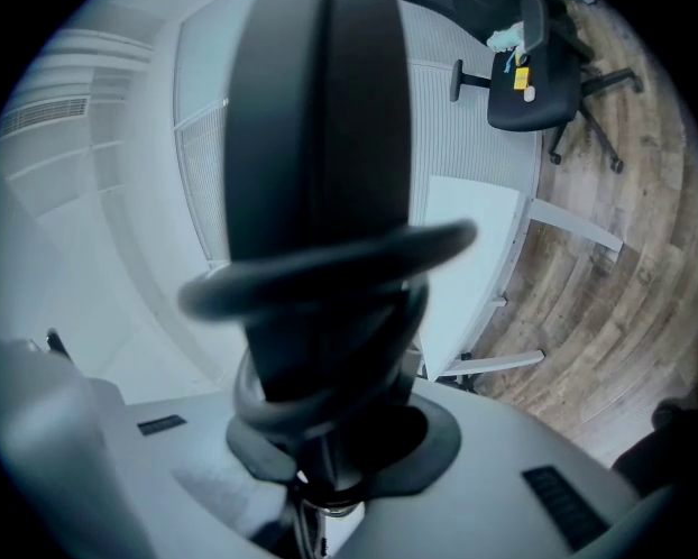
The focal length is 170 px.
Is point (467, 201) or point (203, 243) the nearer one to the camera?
point (467, 201)

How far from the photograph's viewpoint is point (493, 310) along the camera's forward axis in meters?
1.084

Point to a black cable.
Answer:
(327,267)

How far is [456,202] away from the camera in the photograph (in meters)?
0.487

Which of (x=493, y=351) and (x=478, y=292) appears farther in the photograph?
(x=493, y=351)

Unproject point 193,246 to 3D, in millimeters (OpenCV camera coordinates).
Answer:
(-1265, -274, 1089)

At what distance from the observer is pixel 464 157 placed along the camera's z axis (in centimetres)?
62.8

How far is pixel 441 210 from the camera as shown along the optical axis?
1.992ft

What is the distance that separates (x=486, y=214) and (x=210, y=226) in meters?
1.505

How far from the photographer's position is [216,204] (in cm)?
91.2

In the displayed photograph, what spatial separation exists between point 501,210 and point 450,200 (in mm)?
274

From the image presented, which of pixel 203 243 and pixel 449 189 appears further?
pixel 203 243

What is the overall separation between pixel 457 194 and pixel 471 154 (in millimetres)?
432

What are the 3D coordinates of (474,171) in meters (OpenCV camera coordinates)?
(0.621, -0.544, 0.648)

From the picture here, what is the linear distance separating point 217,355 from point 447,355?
283.1cm

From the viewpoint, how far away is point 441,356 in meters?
0.576

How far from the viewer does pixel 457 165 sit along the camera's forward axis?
0.655m

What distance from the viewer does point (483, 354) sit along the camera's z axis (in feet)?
3.816
